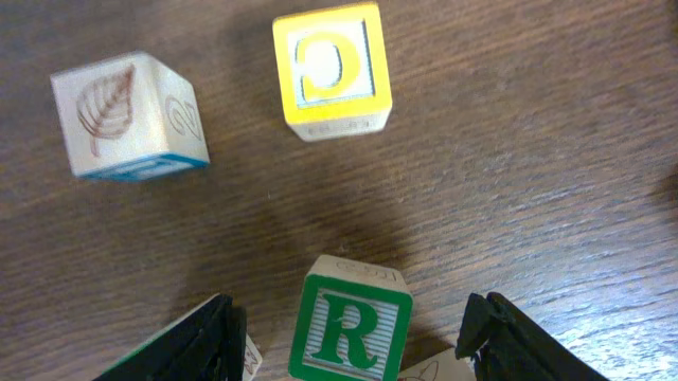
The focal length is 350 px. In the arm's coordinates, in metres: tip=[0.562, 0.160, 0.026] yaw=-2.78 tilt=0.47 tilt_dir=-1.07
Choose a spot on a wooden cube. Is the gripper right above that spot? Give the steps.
Wooden cube: pixel (446, 363)
Where the gripper would land: (335, 313)
Error right in the picture ≈ 0.038 m
Error up in the picture ≈ -0.026 m
Picture right, in the arm's axes = (cos(yaw), sin(yaw)) = (cos(-2.78), sin(-2.78)) = (-0.935, -0.354)
Picture up, in the arm's axes = (-sin(yaw), cos(yaw)) = (0.354, -0.935)
Move = error right * picture right + error up * picture up = 0.038 * (-0.935, -0.354) + (-0.026) * (0.354, -0.935) = (-0.045, 0.011) m
New position = tip + move = (0.562, 0.160) + (-0.045, 0.011) = (0.517, 0.171) m
Length of the move = sqrt((-0.045)^2 + 0.011^2) = 0.046 m
Lined up (within 0.02 m)? 0.046 >= 0.02, so no
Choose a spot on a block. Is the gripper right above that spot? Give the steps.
Block: pixel (331, 51)
Where the gripper would land: (335, 313)
Error right in the picture ≈ -0.001 m
Error up in the picture ≈ 0.075 m
Picture right, in the arm's axes = (cos(yaw), sin(yaw)) = (cos(-2.78), sin(-2.78)) = (-0.935, -0.354)
Picture up, in the arm's axes = (-sin(yaw), cos(yaw)) = (0.354, -0.935)
Move = error right * picture right + error up * picture up = -0.001 * (-0.935, -0.354) + 0.075 * (0.354, -0.935) = (0.027, -0.070) m
New position = tip + move = (0.562, 0.160) + (0.027, -0.070) = (0.589, 0.090) m
Length of the move = sqrt(0.027^2 + (-0.070)^2) = 0.075 m
Lined up (within 0.02 m)? 0.075 >= 0.02, so no
